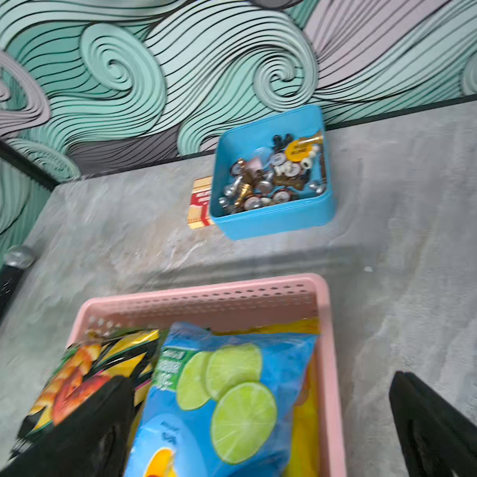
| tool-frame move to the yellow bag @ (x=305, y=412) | Right: 4.3 centimeters, then down: 15.6 centimeters, then forward: 8.9 centimeters. |
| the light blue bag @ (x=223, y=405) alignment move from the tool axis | Left: 2.5 centimeters, then down: 9.9 centimeters. |
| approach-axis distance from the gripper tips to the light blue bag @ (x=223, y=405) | 5.8 centimeters. |
